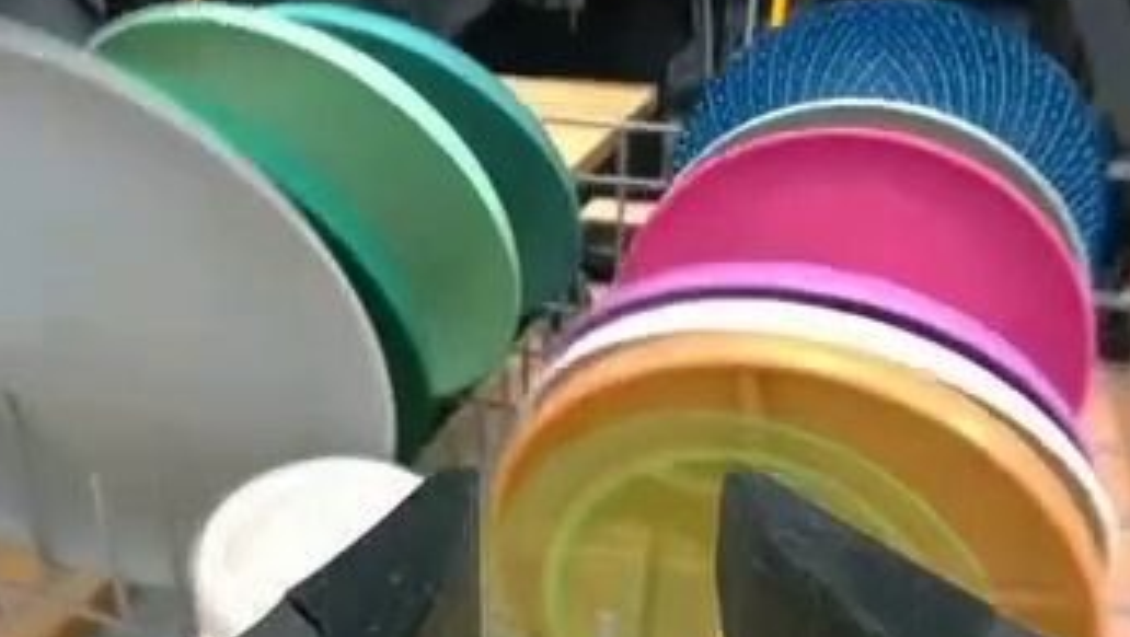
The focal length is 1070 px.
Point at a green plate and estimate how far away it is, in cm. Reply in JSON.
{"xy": [320, 116], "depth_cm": 44.7}
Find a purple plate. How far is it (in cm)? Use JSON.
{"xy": [707, 280], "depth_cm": 33.3}
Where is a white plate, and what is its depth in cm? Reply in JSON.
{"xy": [50, 297], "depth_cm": 38.6}
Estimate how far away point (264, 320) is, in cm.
36.6
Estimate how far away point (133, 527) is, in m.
0.467
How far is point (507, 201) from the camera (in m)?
0.532
